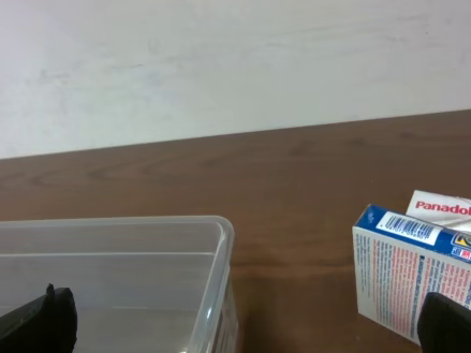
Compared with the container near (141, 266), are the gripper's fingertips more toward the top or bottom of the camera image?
bottom
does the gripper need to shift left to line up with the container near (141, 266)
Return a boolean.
true
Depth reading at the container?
287 mm
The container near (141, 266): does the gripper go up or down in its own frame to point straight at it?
down
